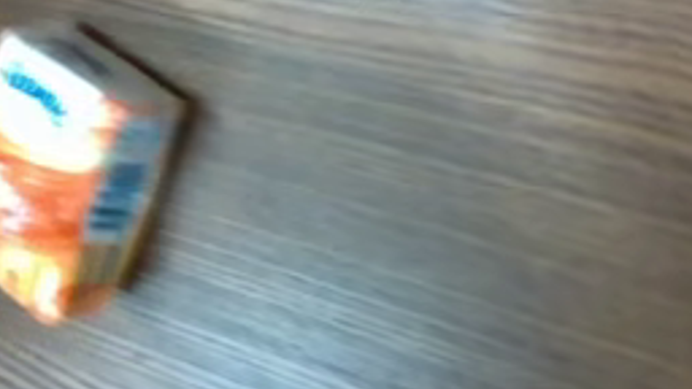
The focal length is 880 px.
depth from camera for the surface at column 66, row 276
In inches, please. roughly 9.5 inches
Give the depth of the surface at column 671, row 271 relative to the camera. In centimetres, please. roughly 18.9 centimetres
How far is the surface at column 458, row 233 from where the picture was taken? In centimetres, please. roughly 21.2 centimetres
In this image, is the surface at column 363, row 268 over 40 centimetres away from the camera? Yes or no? no
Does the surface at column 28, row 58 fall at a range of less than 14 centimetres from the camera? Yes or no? no
